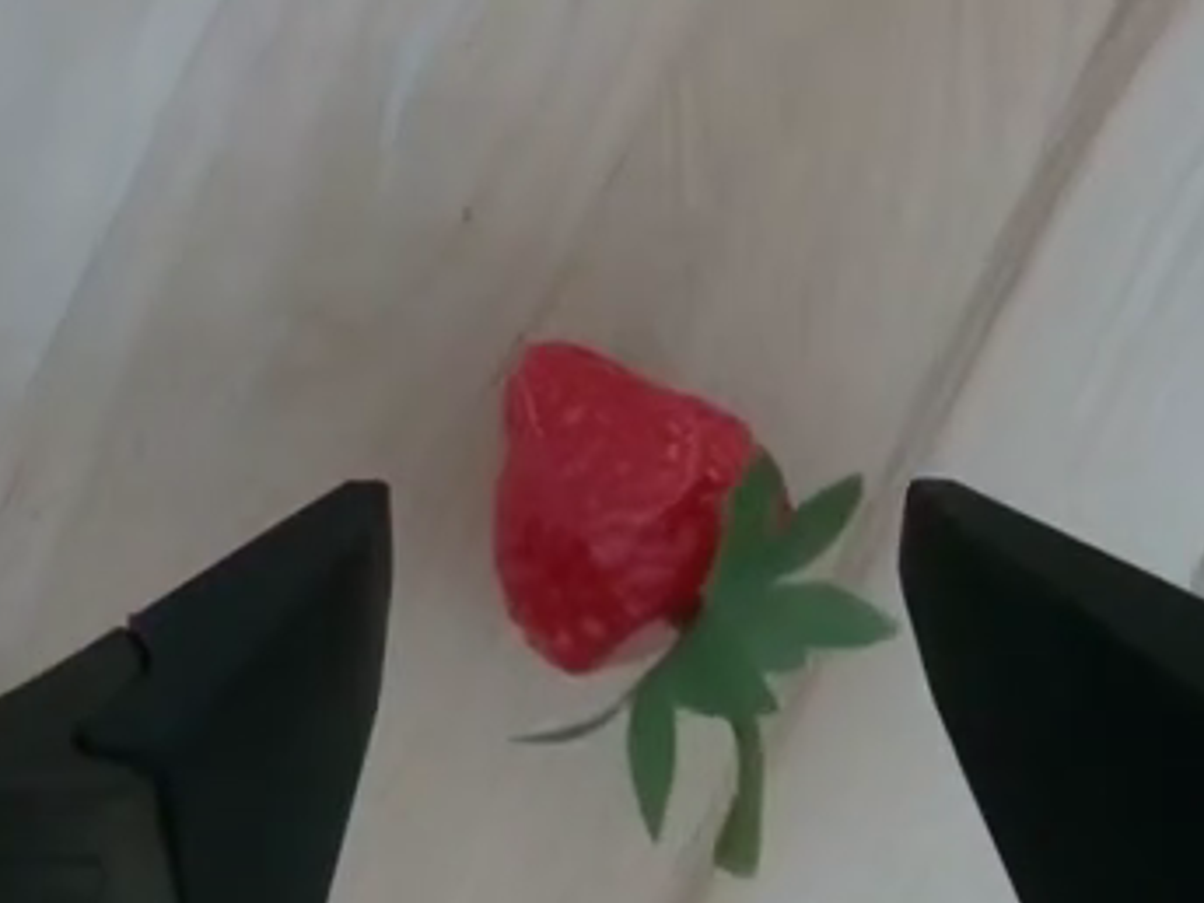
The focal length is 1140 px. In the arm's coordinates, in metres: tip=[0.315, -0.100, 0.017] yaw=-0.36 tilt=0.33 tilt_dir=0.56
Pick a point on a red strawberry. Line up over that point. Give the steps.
Red strawberry: pixel (624, 537)
Going straight down, the gripper lands at: (659, 540)
Error right in the picture ≈ -0.005 m
Error up in the picture ≈ 0.001 m
Picture right, in the arm's axes = (cos(yaw), sin(yaw)) = (cos(-0.36), sin(-0.36)) = (0.936, -0.352)
Picture up, in the arm's axes = (-sin(yaw), cos(yaw)) = (0.352, 0.936)
Move = error right · picture right + error up · picture up = -0.005 · (0.936, -0.352) + 0.001 · (0.352, 0.936) = (-0.004, 0.003) m
New position = tip + move = (0.315, -0.100) + (-0.004, 0.003) = (0.311, -0.097) m
Distance to move = √((-0.004)² + 0.003²) = 0.005 m
Lined up before the move (within 0.02 m)? 0.005 < 0.02, so yes
